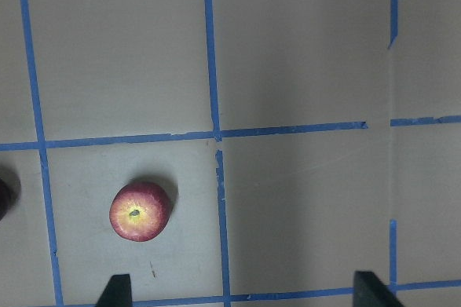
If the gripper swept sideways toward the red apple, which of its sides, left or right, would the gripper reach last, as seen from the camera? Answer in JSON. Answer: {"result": "left"}
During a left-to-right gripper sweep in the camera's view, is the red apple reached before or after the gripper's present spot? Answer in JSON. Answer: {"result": "before"}
